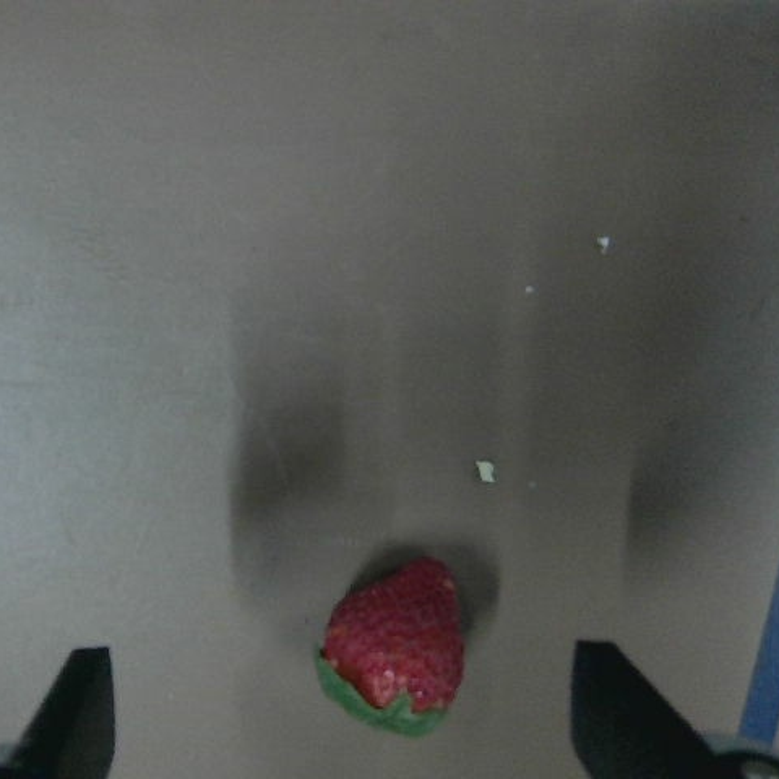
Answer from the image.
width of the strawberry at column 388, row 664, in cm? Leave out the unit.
2.9
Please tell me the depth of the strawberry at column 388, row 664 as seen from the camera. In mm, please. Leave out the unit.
156
